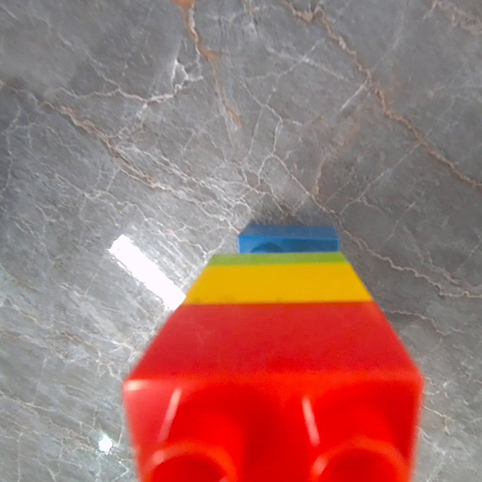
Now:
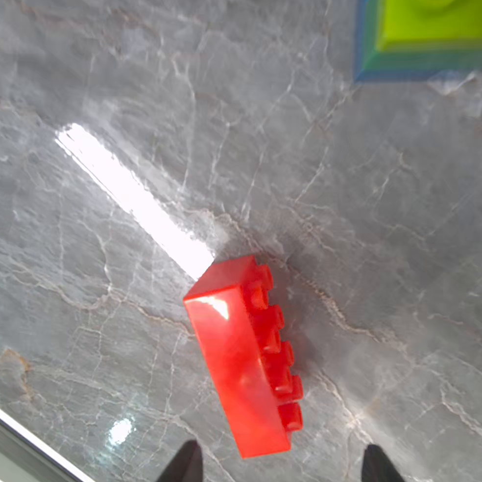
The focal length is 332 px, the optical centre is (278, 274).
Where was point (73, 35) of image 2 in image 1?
[28, 348]
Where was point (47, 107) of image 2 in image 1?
[8, 389]
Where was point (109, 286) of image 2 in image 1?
out of view
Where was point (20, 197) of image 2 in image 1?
out of view
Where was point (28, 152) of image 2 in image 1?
out of view
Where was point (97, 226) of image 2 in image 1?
[49, 466]
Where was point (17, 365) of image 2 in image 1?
out of view
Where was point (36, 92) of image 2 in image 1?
out of view
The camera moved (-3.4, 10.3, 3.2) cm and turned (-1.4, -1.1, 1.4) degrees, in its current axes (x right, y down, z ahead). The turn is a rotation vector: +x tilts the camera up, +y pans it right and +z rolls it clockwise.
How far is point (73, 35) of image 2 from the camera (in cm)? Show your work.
In image 1: (28, 348)
Lens distortion: small, but non-square pixels can throw off triangulation
Depth ≈ 11.1 cm
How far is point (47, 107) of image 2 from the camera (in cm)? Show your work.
In image 1: (8, 389)
Lens distortion: small, but non-square pixels can throw off triangulation
Depth ≈ 11.9 cm
